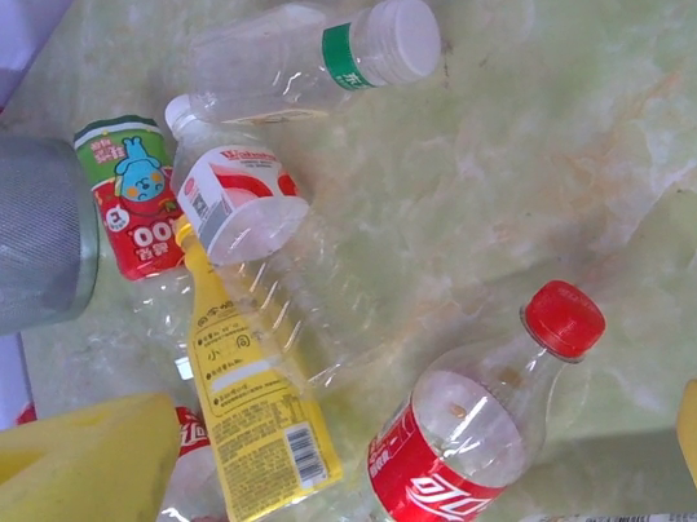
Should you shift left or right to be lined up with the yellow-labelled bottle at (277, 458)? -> The yellow-labelled bottle at (277, 458)? left.
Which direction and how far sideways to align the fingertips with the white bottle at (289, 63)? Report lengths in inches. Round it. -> 3 in left, more or less.
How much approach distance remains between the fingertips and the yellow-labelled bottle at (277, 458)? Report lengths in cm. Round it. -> That'd be 12 cm.
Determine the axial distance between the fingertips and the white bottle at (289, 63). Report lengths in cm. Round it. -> Roughly 21 cm ahead of the tips.
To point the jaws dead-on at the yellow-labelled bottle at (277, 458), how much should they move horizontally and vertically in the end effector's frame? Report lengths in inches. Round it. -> Move 3 in left and 7 in down.
